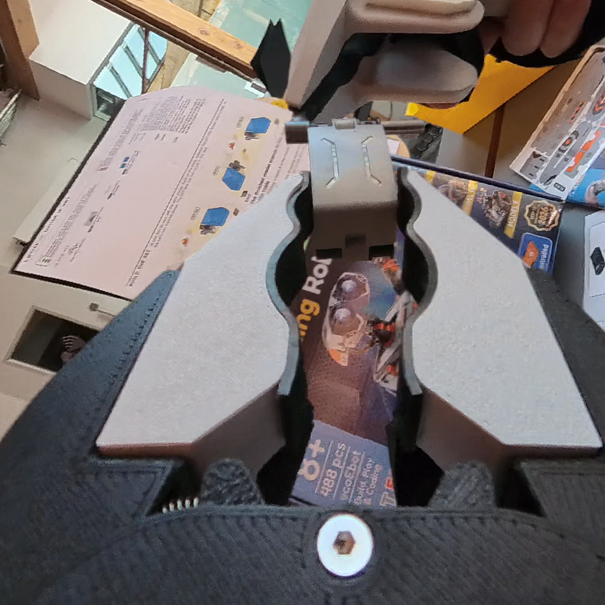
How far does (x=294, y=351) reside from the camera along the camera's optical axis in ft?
0.264

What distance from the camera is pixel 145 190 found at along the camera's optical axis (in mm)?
564

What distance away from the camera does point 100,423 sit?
0.246 ft

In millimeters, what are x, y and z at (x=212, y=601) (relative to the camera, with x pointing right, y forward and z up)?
(-8, 54, -28)

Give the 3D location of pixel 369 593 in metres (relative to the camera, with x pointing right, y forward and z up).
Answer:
(0.007, 0.052, -0.028)

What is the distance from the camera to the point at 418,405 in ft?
0.240

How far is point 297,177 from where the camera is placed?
0.125m

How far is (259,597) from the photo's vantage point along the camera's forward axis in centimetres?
5.3

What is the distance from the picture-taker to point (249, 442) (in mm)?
76

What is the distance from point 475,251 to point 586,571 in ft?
0.193

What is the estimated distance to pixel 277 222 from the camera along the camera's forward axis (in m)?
0.108

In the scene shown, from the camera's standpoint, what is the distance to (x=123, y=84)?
4.366 m

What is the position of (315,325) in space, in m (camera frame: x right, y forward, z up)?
(0.016, 0.433, -0.015)
